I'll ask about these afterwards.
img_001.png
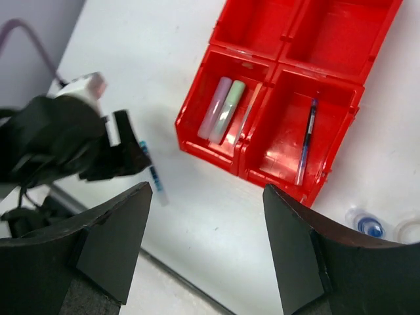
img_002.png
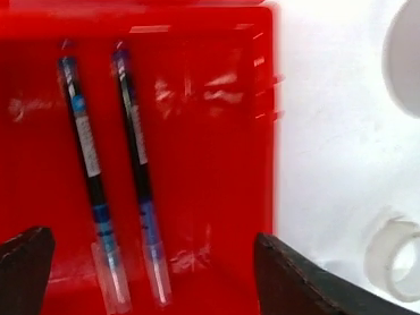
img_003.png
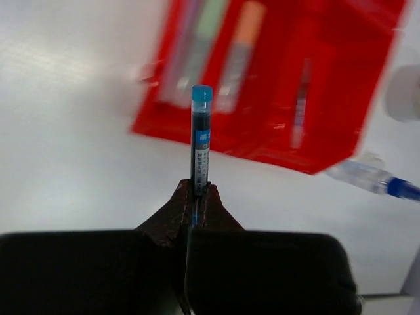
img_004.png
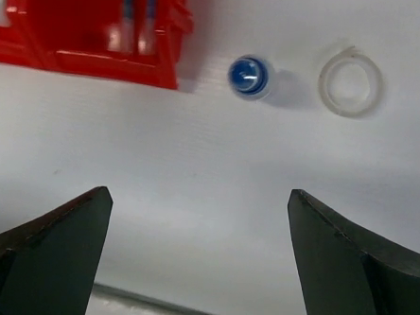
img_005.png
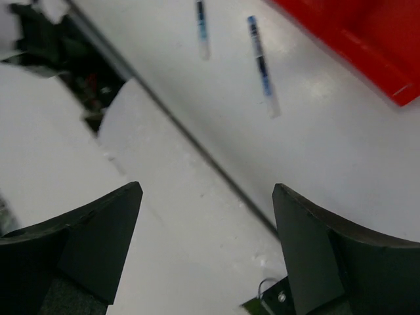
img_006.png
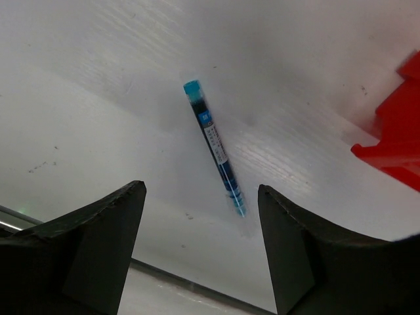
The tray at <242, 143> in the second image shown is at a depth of 193 mm.
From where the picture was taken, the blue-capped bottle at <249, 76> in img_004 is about 203 mm away.
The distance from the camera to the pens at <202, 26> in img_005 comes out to 384 mm.
